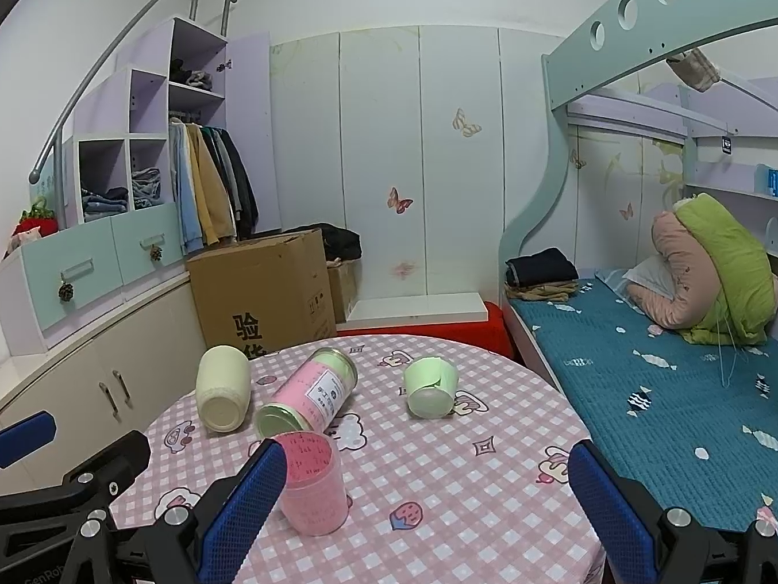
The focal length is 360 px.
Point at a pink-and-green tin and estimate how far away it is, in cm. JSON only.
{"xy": [308, 392], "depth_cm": 34.5}
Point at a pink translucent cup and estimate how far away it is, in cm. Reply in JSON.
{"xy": [313, 485], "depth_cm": 23.0}
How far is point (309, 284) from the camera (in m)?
1.173
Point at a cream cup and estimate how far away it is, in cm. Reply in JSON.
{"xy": [222, 387], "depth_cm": 36.0}
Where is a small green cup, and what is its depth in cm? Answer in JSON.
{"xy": [431, 386], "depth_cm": 36.7}
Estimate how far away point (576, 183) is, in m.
1.552
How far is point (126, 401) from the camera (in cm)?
74.4
